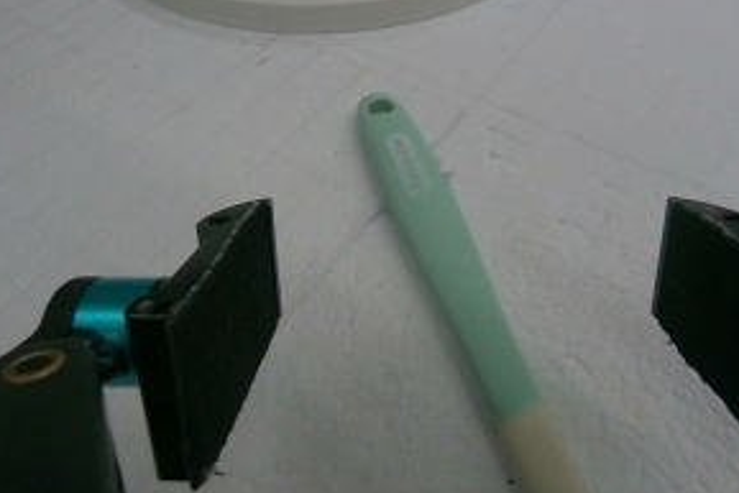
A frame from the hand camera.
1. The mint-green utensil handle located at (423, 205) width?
1.4 centimetres
